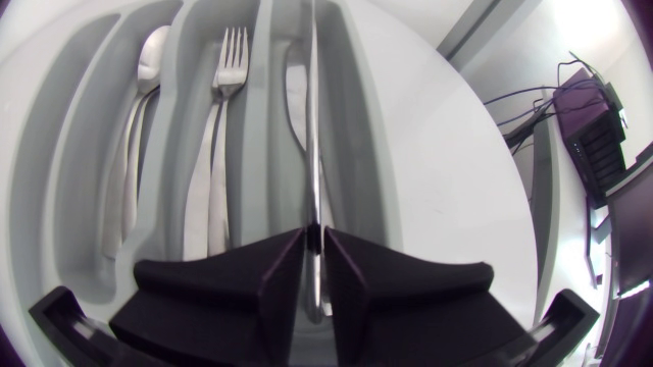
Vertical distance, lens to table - 148 mm
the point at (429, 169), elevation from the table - 0 mm
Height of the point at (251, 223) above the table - 26 mm
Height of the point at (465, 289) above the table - 111 mm
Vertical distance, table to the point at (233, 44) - 21 mm
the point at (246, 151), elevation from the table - 26 mm
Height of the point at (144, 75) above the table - 20 mm
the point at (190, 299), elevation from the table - 98 mm
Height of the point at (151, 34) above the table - 33 mm
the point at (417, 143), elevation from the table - 0 mm
